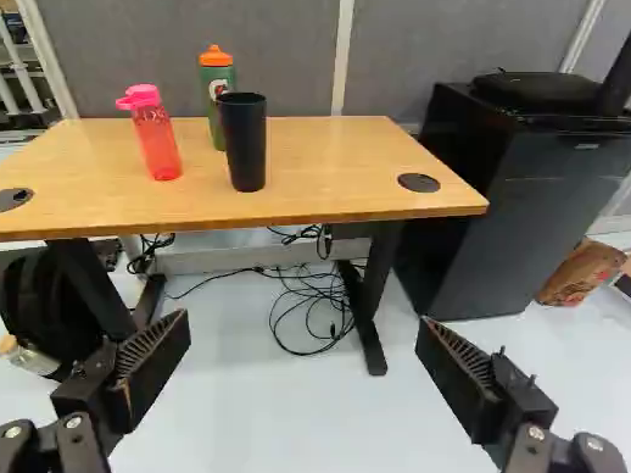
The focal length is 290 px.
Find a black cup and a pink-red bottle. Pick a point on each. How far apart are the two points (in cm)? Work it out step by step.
Black cup: pixel (240, 109), depth: about 48.8 cm
Pink-red bottle: pixel (143, 99), depth: about 52.5 cm
Difference across the image: about 19.0 cm
Depth difference = 52.5 - 48.8 = 3.7 cm
Total distance = sqrt(difference across the image^2 + depth difference^2) = sqrt(19.0^2 + 3.7^2) = 19.4 cm
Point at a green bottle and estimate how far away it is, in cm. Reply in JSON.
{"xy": [216, 65], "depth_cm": 63.1}
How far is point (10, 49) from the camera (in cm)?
208.3
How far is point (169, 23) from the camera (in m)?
0.819
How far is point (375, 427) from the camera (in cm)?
88.8
